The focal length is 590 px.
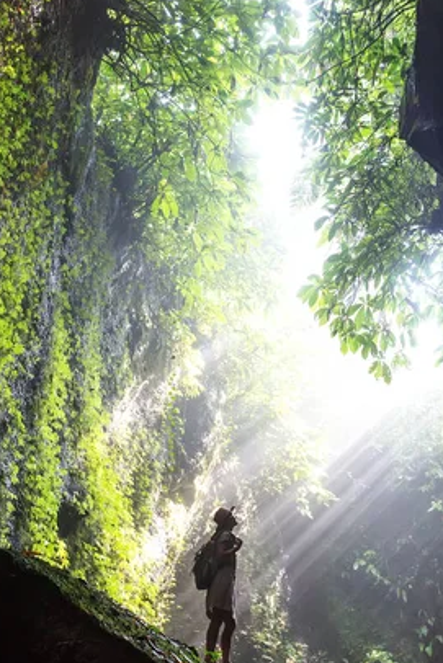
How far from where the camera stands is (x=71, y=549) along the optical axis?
7.54 meters

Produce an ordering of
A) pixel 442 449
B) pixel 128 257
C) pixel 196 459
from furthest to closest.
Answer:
pixel 442 449 > pixel 196 459 > pixel 128 257

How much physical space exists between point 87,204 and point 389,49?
15.4 feet

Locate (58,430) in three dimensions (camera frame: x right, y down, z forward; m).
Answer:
(-2.08, 1.26, 7.61)

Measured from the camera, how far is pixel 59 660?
2856 millimetres

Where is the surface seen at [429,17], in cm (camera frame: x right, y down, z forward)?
(155, -234, 425)

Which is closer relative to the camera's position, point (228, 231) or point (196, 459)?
point (228, 231)

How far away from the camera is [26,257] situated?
6.82 m

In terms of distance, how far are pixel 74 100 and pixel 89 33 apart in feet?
4.51

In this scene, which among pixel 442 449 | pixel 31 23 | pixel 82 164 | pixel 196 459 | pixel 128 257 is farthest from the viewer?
pixel 442 449

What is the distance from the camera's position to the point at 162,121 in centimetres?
1002

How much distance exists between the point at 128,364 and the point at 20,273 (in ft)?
12.5

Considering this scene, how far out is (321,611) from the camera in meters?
18.3

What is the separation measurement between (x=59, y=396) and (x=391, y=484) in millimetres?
15580

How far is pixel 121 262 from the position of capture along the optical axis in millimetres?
10108

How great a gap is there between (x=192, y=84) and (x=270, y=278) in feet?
24.1

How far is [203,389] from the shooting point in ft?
47.6

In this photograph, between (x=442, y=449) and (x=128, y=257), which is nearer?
(x=128, y=257)

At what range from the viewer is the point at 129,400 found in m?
10.2

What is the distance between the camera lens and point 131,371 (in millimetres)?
10282

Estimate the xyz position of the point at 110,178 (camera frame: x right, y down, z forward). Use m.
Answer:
(-1.83, -2.53, 9.72)

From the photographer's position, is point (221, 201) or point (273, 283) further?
point (273, 283)

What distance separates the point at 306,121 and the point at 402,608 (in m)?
15.3
